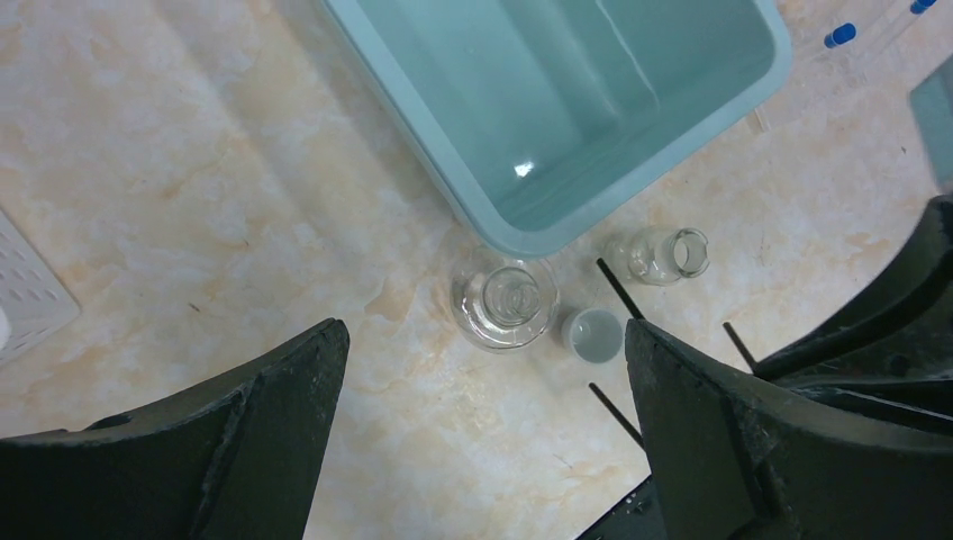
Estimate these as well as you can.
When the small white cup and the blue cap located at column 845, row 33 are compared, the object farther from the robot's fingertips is the blue cap.
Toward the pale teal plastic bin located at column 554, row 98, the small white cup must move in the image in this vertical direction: up.
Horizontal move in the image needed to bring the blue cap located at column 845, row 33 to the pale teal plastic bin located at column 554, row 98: left.
